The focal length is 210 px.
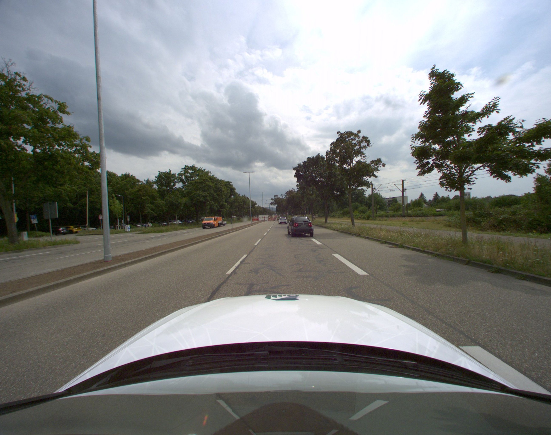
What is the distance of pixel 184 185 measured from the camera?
47.8 m

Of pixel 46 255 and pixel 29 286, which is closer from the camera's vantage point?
pixel 29 286

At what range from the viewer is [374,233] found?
13.6 metres

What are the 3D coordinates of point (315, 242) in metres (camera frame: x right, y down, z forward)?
(2.06, 1.51, 11.80)

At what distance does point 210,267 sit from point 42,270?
5.50 m

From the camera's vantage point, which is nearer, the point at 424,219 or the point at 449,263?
the point at 449,263

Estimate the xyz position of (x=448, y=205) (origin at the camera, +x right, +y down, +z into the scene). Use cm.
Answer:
(5889, -377, 7179)

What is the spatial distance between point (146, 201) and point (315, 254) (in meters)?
42.8

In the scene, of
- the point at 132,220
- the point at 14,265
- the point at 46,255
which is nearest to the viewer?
the point at 14,265

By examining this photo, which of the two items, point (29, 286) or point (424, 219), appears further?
point (424, 219)

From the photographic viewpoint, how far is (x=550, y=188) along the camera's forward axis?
53.0 feet

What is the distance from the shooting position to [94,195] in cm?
4199

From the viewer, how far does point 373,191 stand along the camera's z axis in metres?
42.5

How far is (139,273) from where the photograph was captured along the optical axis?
5719mm

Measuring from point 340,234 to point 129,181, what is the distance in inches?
2215

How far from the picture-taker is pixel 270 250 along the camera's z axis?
30.5ft

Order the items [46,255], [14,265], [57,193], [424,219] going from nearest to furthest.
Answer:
1. [14,265]
2. [46,255]
3. [424,219]
4. [57,193]

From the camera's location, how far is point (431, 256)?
24.7 ft

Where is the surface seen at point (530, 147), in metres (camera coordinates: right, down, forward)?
(8.26, -2.22, 6.77)

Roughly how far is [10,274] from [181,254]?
4580 mm

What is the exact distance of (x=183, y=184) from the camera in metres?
50.8

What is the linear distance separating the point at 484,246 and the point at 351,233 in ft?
33.1

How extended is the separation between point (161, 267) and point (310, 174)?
26622 mm
